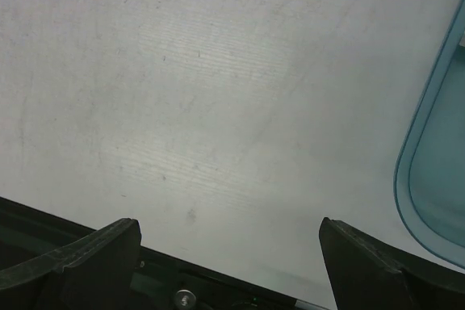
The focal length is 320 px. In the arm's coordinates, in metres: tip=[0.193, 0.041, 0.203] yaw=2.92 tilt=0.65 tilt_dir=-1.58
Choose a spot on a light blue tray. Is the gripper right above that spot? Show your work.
Light blue tray: pixel (446, 173)
Spot straight below the gripper: (256, 154)
Gap right in the picture ≈ 0.195 m
Gap up in the picture ≈ -0.014 m
Picture right, in the arm's axes = (cos(yaw), sin(yaw)) = (cos(2.92), sin(2.92)) = (-0.976, 0.220)
Picture up, in the arm's axes = (-sin(yaw), cos(yaw)) = (-0.220, -0.976)
Move = gap right · picture right + gap up · picture up = 0.195 · (-0.976, 0.220) + (-0.014) · (-0.220, -0.976) = (-0.187, 0.057) m
Goal = tip + move = (0.193, 0.041) + (-0.187, 0.057) = (0.006, 0.098) m
Length of the move = √((-0.187)² + 0.057²) = 0.195 m
Lined up (within 0.02 m)? 0.195 ≥ 0.02, so no
